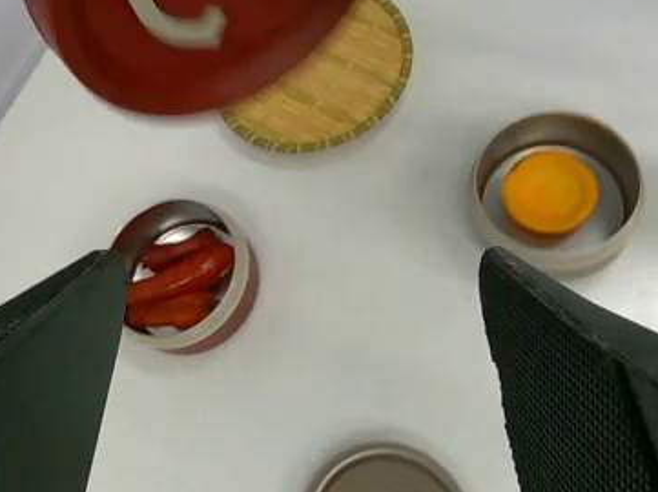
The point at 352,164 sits 23.0 inches from the camera.
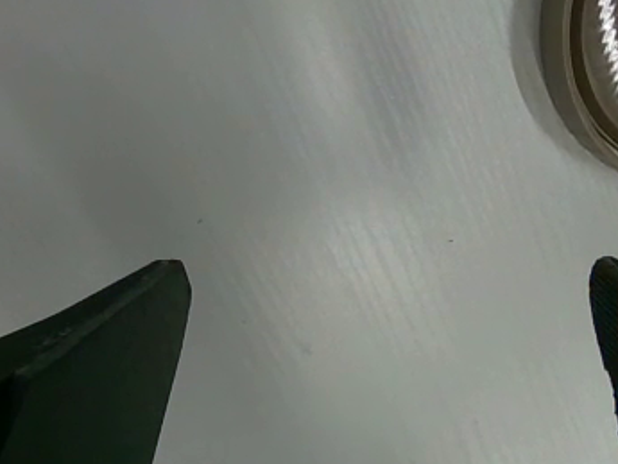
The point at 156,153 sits 8.7 inches from the camera.
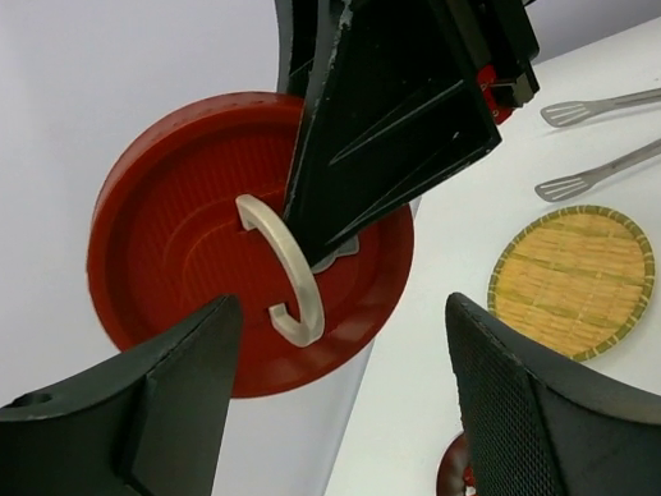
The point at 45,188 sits 20.8 inches from the camera.
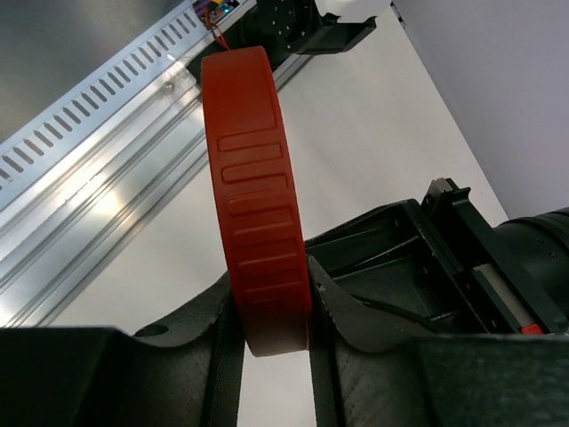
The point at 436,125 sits 23.4 inches from the camera.
